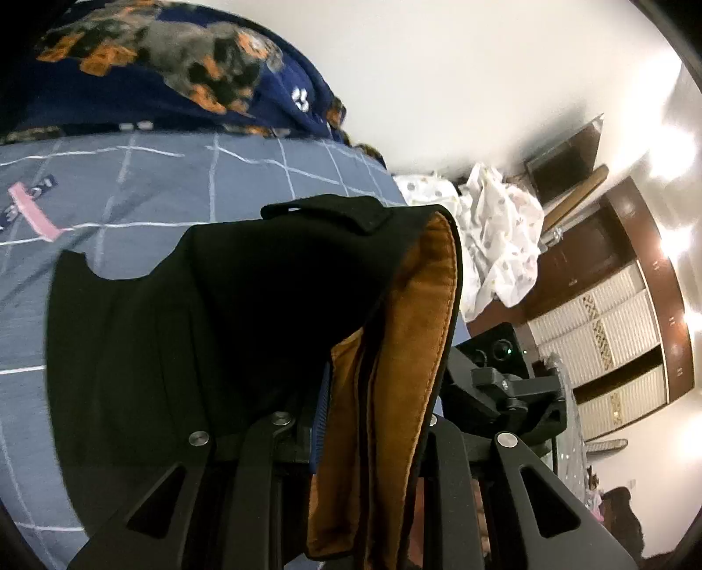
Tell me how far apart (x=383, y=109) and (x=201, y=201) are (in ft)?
1.909

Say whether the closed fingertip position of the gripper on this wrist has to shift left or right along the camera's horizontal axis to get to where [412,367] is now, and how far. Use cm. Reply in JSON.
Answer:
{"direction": "right", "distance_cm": 1.9}

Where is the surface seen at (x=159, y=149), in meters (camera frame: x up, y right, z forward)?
(0.173, -0.227, 0.226)

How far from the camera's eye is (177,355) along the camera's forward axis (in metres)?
0.110

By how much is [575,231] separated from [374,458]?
400.1 cm

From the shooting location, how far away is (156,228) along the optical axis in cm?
20.1

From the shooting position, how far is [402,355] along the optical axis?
0.080 m

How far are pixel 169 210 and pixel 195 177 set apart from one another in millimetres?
62

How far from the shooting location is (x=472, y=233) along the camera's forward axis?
0.932 metres

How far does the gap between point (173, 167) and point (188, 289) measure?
21.4cm

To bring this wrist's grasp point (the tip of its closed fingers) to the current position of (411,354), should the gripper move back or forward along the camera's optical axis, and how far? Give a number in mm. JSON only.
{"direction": "back", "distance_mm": 52}

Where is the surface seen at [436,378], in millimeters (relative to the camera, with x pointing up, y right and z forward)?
(-24, 24, 71)

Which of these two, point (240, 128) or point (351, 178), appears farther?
point (351, 178)

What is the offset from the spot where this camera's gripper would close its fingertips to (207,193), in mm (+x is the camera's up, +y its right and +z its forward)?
(147, -159, 125)

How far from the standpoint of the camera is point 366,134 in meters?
0.672

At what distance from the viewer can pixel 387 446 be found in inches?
2.83

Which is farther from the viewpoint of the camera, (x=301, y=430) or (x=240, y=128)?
(x=240, y=128)

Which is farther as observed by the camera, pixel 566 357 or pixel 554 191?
pixel 566 357

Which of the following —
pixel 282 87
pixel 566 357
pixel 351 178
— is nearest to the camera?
pixel 282 87

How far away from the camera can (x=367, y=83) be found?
50.0 cm

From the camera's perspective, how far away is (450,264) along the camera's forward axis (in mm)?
78

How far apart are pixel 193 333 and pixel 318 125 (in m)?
0.477

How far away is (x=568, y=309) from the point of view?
2.841m

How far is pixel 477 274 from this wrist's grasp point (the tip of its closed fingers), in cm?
88.2

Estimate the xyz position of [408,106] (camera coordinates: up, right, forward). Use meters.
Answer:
(0.521, 0.161, 0.604)

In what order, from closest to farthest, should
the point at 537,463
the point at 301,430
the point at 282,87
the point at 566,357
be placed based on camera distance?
the point at 537,463 → the point at 301,430 → the point at 282,87 → the point at 566,357

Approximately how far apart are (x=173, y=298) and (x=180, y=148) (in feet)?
0.825
